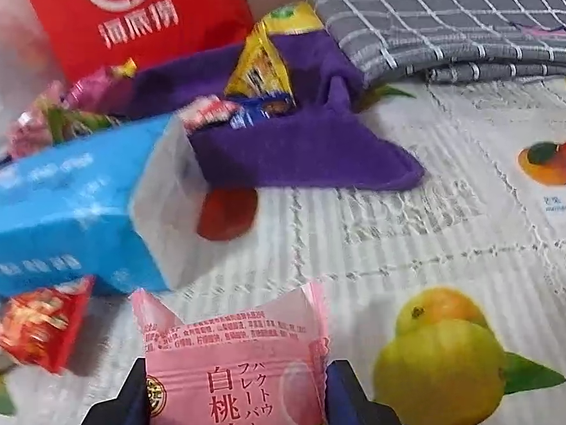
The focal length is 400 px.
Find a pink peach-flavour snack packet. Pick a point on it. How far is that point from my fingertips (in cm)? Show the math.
Where the fingertips would meet: at (246, 376), depth ≈ 12.9 cm
Pink peach-flavour snack packet: at (233, 382), depth ≈ 10.4 cm
Ahead = object depth − fingertip depth = 10.4 − 12.9 = -2.5 cm
Right of the fingertips ≈ -0.4 cm
Down from the fingertips ≈ -0.5 cm
Distance = √(ahead² + right² + down²) = √((-2.5)² + (-0.4)² + (-0.5)²) = 2.6 cm
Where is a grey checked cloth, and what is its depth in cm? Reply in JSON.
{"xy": [465, 11], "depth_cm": 29.9}
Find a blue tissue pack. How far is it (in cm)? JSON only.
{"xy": [111, 205], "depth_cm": 16.7}
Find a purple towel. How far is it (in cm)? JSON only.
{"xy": [311, 147], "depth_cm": 21.6}
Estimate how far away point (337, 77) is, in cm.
24.9
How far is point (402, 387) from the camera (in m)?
0.133
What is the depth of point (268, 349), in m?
0.109
